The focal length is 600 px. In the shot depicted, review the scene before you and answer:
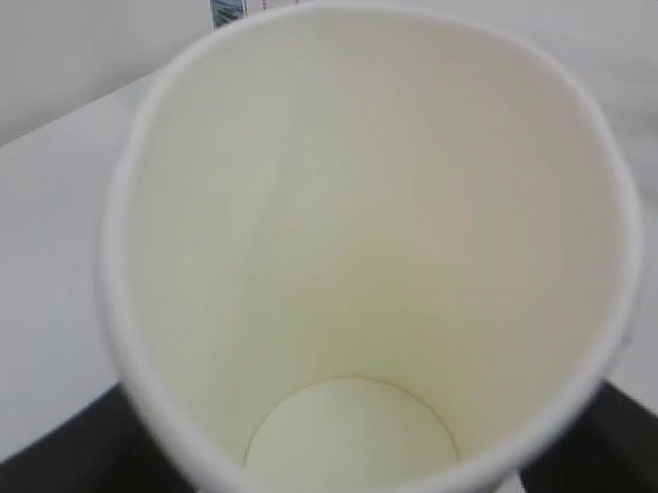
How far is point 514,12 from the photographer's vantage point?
23.97 inches

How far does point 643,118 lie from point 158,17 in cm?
41.4

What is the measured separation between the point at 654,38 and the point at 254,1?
1.335 feet

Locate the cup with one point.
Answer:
(374, 248)

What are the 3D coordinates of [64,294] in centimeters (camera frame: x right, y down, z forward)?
(-14.5, 2.6, 33.9)

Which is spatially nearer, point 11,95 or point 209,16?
point 11,95

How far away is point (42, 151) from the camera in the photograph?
44.5cm

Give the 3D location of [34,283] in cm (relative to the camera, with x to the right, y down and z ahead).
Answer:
(-16.4, 2.0, 34.6)

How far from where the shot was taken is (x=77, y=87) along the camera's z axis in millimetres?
503

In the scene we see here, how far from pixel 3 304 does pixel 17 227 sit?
6.6cm

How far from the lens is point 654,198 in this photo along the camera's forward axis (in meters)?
0.381

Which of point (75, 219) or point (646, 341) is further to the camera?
point (75, 219)

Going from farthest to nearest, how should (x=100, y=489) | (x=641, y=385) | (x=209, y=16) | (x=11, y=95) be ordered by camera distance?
(x=209, y=16)
(x=11, y=95)
(x=641, y=385)
(x=100, y=489)

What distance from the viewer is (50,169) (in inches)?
16.90

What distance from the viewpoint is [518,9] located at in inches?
24.16

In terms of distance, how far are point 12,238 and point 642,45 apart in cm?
54.1

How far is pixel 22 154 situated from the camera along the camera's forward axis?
0.445 metres

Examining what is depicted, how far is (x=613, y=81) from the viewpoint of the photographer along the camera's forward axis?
1.620ft
